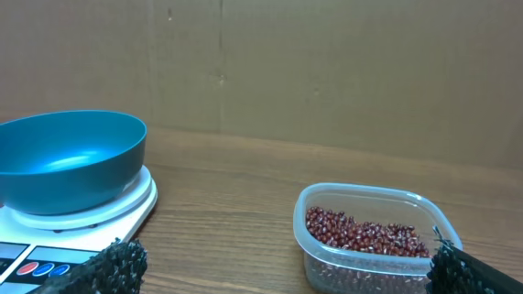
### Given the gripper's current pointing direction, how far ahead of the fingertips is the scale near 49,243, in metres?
Approximately 0.156 m

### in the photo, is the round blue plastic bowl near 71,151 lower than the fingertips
No

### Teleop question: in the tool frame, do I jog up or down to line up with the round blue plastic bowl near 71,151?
Down

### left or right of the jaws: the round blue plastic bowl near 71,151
Left

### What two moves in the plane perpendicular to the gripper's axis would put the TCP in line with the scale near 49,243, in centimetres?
Left: 24.2 cm, down: 13.6 cm

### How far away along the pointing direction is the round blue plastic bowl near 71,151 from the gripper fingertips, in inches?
Approximately 11.5 in

